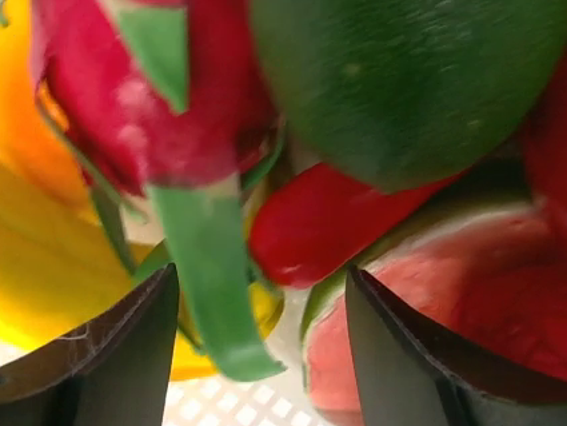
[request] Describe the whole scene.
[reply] A close-up view shows a pile of brightly colored, glossy fruits and vegetables in red, green, yellow and orange. Two dark gripper fingers reach in from the bottom of the picture. Part of a white surface with a grid pattern is visible beneath the pile.
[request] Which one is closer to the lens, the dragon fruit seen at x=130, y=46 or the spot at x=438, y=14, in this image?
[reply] the spot at x=438, y=14
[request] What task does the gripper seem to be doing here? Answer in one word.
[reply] Grasping
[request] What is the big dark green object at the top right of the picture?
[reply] A shiny dark green fruit or vegetable
